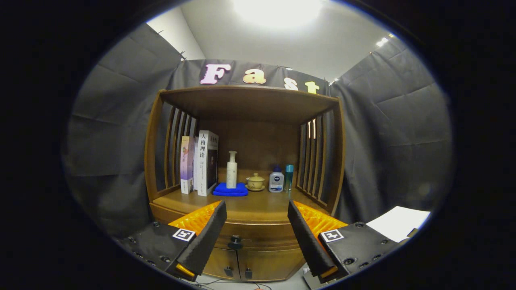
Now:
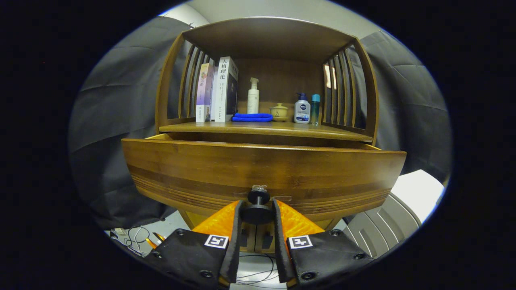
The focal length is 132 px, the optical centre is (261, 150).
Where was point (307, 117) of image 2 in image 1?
[281, 187]
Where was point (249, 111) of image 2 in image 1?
[228, 183]
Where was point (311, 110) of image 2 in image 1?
[284, 180]
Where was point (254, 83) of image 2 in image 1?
[233, 156]
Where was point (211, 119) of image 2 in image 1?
[194, 189]
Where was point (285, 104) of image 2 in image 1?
[262, 172]
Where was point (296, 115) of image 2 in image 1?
[271, 186]
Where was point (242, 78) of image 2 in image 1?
[222, 145]
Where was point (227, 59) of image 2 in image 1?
[206, 133]
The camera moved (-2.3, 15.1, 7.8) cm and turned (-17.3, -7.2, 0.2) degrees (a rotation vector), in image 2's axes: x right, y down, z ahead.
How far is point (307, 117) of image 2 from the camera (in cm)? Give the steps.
In image 1: (281, 187)
Lens distortion: too large to triangulate
Estimated depth ≈ 46.2 cm
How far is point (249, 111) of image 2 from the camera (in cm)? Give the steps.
In image 1: (228, 183)
Lens distortion: too large to triangulate
Estimated depth ≈ 46.3 cm
